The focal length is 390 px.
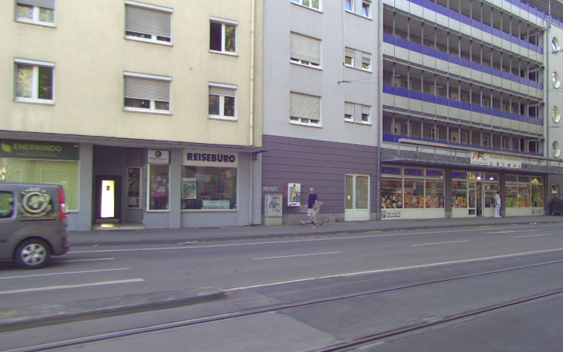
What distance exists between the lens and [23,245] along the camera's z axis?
7639mm

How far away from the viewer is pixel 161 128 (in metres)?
15.5

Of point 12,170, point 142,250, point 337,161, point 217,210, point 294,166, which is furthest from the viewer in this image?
point 337,161

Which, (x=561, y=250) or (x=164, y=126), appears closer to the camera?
(x=561, y=250)

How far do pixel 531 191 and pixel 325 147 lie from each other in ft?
73.6

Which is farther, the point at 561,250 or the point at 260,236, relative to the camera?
the point at 260,236

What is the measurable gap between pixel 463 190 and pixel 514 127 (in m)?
8.28

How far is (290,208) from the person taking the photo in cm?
1841

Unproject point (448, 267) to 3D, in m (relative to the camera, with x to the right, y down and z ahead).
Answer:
(3.31, 1.76, 8.00)

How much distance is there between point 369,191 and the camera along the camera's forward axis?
71.0 ft

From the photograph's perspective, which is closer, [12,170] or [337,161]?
[12,170]

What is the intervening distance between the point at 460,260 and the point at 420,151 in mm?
16233

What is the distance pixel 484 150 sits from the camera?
2584cm

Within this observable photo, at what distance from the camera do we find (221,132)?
16.7 m

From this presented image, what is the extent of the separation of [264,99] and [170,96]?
4295 millimetres

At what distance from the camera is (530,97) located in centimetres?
3228

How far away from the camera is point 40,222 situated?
7802mm

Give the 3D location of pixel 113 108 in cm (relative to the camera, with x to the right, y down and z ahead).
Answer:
(-647, -248, 1469)

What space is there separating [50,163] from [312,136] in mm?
11555

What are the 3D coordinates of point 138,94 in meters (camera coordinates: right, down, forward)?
(-5.69, -3.12, 15.22)

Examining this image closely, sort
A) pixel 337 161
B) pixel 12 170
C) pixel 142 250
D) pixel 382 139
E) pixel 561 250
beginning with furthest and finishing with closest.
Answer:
pixel 382 139
pixel 337 161
pixel 12 170
pixel 561 250
pixel 142 250

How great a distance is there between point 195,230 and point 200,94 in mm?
5643

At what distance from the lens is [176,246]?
11.2 meters
